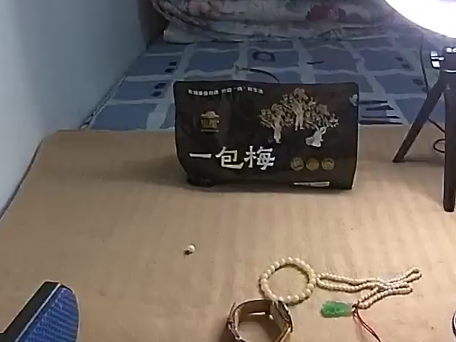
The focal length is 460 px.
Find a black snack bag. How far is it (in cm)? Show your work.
Pixel: (233, 130)
Endpoints: (175, 132), (357, 136)
Size in the image = sqrt((357 - 175)^2 + (136 - 132)^2) = 182 px
Real size: about 23.5 cm
Depth = focal length * real size / size in the image = 460 * 23.5 / 182 = 59.4 cm
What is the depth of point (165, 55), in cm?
120.0
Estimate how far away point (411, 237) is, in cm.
51.4
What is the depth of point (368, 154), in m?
0.694
